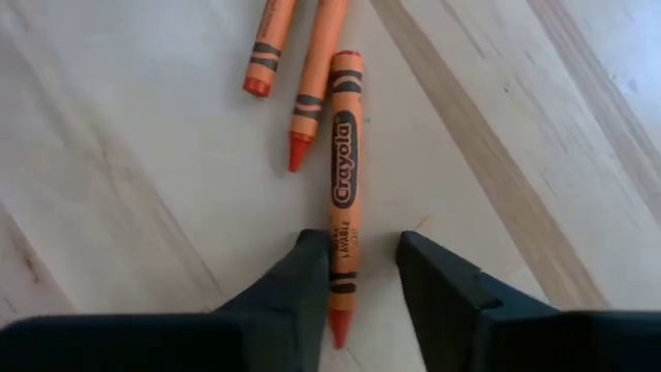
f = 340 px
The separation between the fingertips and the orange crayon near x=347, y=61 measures 2.2 in.
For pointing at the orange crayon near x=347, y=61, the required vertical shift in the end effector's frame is up.
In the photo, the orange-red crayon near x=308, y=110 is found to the left of the gripper.
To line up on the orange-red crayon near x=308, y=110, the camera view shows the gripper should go up.
